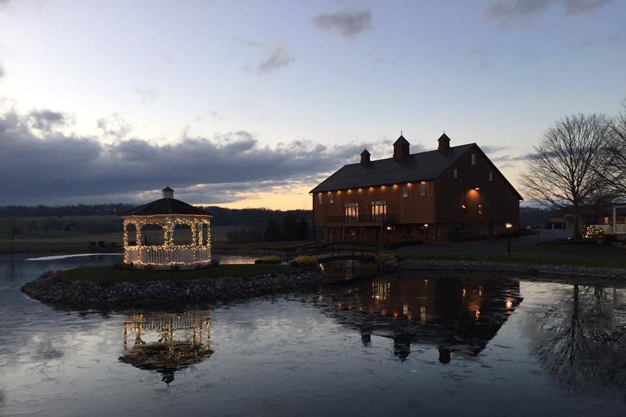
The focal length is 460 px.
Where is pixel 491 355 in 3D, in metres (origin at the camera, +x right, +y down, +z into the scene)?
(5.15, 4.23, 13.24)

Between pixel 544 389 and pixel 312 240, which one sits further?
pixel 312 240

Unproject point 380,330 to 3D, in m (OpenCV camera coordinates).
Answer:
(2.44, 4.41, 16.61)

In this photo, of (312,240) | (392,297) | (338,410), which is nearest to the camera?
(338,410)

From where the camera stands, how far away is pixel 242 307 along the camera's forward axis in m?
21.9

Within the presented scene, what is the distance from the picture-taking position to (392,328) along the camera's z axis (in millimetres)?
17016

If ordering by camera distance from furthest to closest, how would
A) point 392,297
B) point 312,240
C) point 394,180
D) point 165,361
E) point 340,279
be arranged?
point 312,240 > point 394,180 > point 340,279 > point 392,297 > point 165,361

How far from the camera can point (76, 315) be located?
19.9 metres

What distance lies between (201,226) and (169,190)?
3166 mm

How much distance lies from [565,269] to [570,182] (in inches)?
734

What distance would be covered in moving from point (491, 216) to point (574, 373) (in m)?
50.5

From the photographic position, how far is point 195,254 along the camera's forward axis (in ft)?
97.8

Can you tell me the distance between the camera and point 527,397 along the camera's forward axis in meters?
9.91

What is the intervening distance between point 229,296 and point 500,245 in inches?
1343

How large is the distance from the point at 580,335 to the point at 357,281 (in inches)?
734

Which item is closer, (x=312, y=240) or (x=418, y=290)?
(x=418, y=290)

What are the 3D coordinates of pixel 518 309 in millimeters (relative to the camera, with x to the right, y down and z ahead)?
(9048, 4474, 20297)

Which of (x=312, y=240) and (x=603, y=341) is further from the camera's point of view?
(x=312, y=240)

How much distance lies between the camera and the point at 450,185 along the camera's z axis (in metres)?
54.6

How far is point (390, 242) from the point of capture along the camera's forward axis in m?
57.7

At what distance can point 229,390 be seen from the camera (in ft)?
34.6

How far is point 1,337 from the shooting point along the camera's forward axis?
1573 centimetres

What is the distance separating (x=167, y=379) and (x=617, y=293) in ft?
77.2
